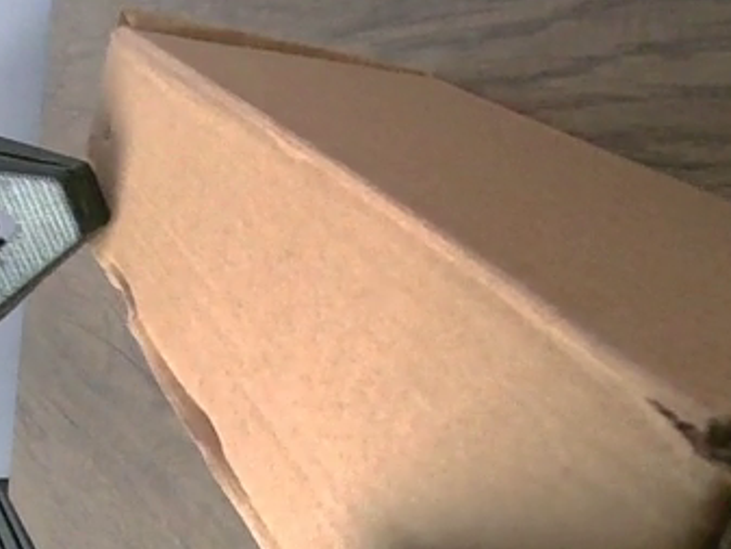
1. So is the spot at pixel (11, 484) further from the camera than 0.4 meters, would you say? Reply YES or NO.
YES
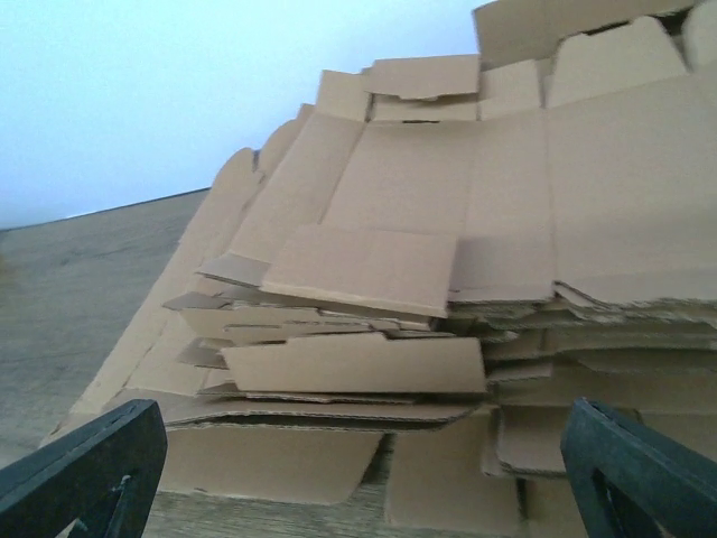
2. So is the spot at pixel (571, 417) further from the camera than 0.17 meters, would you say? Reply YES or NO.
NO
